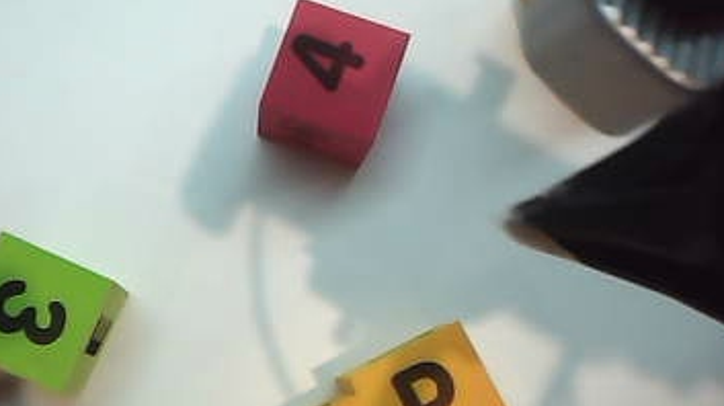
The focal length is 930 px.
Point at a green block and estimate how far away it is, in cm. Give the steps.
Location: (39, 314)
Edges: (12, 371), (61, 258)
Apparent size = sqrt((61 - 12)^2 + (371 - 258)^2) = 123 px
Real size ≈ 4.7 cm
Depth = focal length * real size / apparent size = 930 * 4.7 / 123 = 35.5 cm
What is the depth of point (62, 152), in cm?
43.2
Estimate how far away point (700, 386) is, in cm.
41.2
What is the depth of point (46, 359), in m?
0.363
